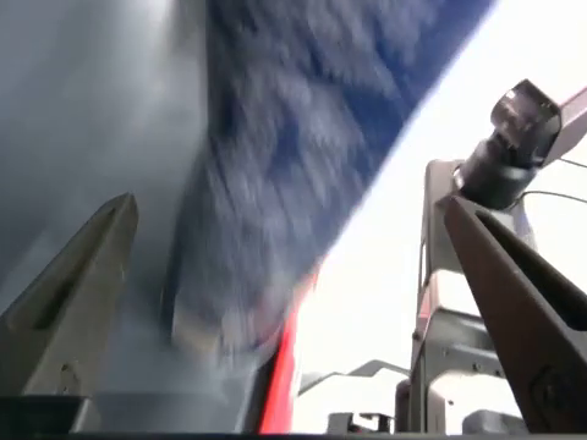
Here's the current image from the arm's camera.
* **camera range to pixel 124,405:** 0.169 metres
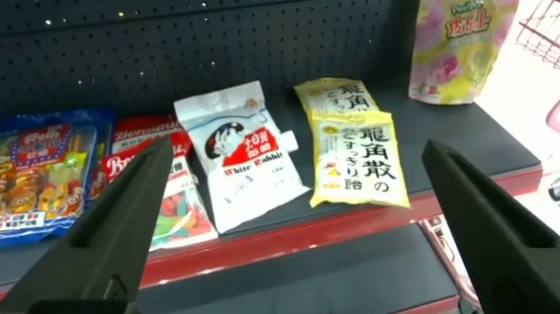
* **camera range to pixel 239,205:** 0.429 metres
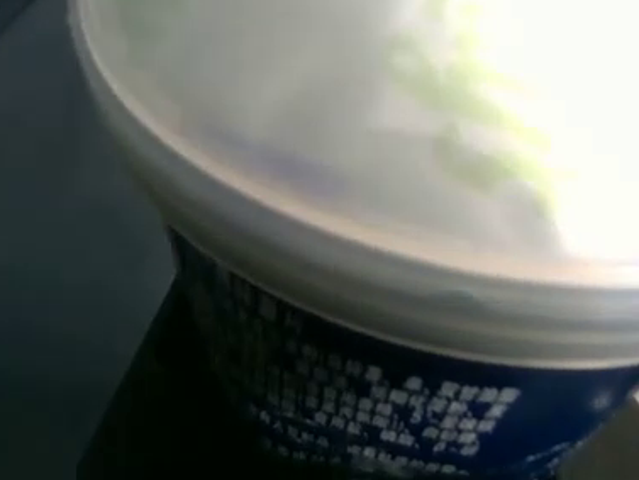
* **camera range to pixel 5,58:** 0.345 metres
